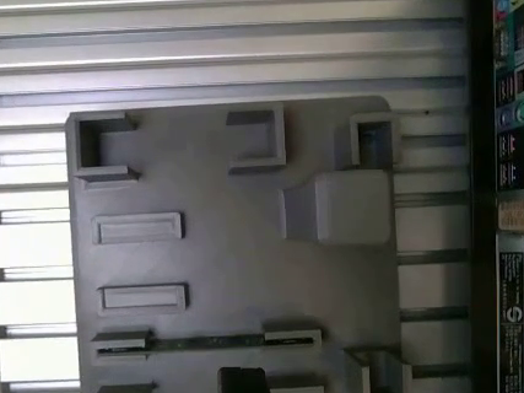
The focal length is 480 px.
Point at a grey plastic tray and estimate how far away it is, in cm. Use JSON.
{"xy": [235, 225], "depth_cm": 32.1}
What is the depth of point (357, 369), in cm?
29.7
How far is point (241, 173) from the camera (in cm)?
31.6
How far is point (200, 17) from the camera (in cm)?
33.0
